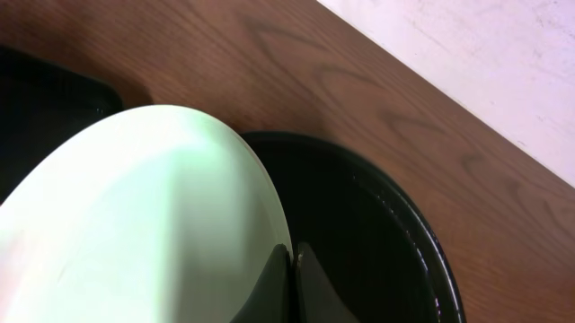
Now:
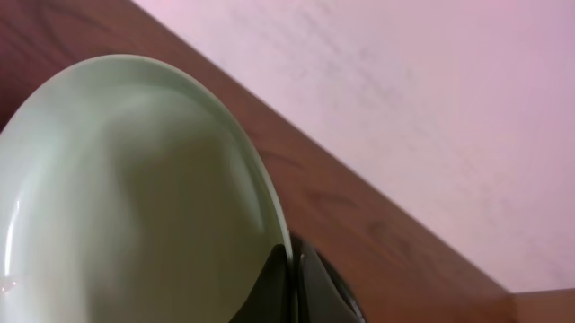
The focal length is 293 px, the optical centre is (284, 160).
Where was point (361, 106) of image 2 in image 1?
out of view
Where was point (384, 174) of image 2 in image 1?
[489, 96]
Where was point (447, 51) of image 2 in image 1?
out of view
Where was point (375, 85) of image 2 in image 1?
out of view
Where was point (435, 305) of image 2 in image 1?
[552, 264]
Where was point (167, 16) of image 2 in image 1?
out of view
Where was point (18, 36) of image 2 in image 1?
out of view
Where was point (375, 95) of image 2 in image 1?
out of view
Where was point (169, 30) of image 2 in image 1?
out of view
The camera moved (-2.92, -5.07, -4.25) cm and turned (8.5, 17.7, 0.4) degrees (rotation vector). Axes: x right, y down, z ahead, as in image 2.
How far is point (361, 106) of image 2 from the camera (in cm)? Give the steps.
Match in image 1: out of view, so can't triangulate
Depth by eye ≈ 42.6 cm
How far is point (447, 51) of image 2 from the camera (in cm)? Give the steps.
Match in image 1: out of view, so can't triangulate
Depth by eye ≈ 34.5 cm
